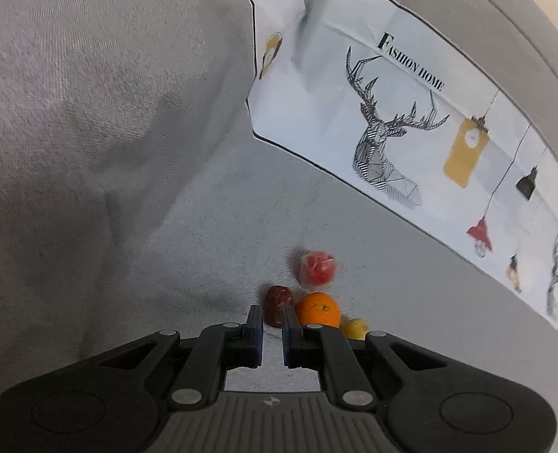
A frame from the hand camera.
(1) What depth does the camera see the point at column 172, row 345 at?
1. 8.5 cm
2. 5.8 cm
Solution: 1.
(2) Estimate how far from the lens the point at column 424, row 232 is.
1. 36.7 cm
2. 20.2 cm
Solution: 1.
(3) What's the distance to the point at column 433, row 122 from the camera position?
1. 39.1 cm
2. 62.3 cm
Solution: 1.
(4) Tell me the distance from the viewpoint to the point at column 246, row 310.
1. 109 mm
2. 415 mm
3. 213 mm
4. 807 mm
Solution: 3.
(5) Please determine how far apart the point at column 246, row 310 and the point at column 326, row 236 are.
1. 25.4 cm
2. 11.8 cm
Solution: 2.
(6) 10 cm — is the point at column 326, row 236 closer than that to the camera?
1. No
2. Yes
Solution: 1.
